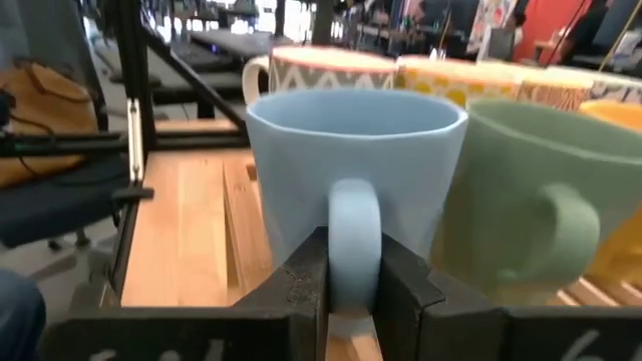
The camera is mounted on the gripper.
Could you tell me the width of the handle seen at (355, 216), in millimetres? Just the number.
13
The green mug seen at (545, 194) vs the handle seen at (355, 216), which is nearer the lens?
handle
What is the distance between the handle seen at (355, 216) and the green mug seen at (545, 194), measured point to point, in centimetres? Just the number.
8.9
